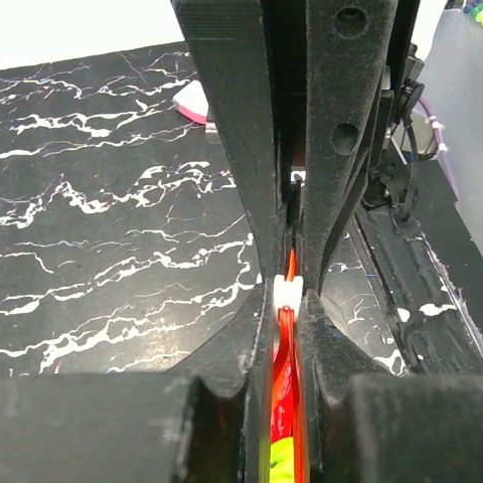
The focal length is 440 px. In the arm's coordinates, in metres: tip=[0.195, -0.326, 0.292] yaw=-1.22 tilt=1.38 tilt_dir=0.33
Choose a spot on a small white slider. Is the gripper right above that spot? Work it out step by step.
Small white slider: pixel (287, 292)
Spot straight below the gripper: (258, 416)
Gap right in the picture: about -0.001 m
Gap up in the picture: about -0.002 m
Picture right, in the arm's axes = (cos(yaw), sin(yaw)) = (cos(-1.22), sin(-1.22)) = (0.344, -0.939)
Picture up, in the arm's axes = (-sin(yaw), cos(yaw)) = (0.939, 0.344)
Move = gap right * picture right + gap up * picture up = -0.001 * (0.344, -0.939) + (-0.002) * (0.939, 0.344) = (-0.002, 0.000) m
Target = tip + move = (0.195, -0.326) + (-0.002, 0.000) = (0.193, -0.326) m
Distance to move = sqrt((-0.002)^2 + 0.000^2) = 0.002 m
Lined up (within 0.02 m)? 0.002 < 0.02, so yes
